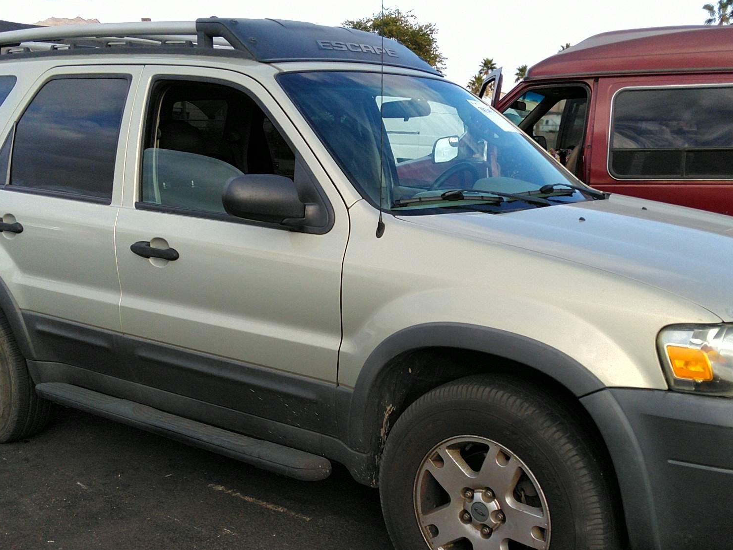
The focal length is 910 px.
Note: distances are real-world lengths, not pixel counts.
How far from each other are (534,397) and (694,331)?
51cm

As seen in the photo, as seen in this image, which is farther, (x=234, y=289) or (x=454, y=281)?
(x=234, y=289)

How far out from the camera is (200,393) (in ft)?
12.2

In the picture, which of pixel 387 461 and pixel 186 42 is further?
pixel 186 42

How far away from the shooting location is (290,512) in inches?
154

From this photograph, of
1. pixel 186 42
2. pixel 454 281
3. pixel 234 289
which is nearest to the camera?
pixel 454 281

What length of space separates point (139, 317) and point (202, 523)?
91 centimetres

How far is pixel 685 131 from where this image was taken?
291 inches

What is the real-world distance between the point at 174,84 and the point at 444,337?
178cm

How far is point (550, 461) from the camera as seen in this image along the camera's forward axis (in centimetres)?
270

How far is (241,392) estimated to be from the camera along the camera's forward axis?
3.57 metres

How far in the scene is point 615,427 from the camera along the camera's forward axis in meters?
2.61

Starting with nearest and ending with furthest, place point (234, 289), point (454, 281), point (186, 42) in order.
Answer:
point (454, 281)
point (234, 289)
point (186, 42)

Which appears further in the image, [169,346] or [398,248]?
[169,346]

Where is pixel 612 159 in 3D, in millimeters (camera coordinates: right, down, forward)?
(2036, -952, 7606)

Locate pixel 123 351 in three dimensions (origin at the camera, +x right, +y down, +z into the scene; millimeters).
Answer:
(-1054, 333, 3972)

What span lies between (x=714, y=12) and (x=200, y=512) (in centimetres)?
7535

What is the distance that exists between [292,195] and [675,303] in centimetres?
136

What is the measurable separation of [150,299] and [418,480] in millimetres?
1453

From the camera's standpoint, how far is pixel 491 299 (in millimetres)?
2863

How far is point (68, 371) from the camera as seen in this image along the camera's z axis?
4277 mm

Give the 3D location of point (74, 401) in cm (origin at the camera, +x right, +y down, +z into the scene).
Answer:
(-134, 58, 418)

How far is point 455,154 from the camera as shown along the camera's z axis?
3.80 m
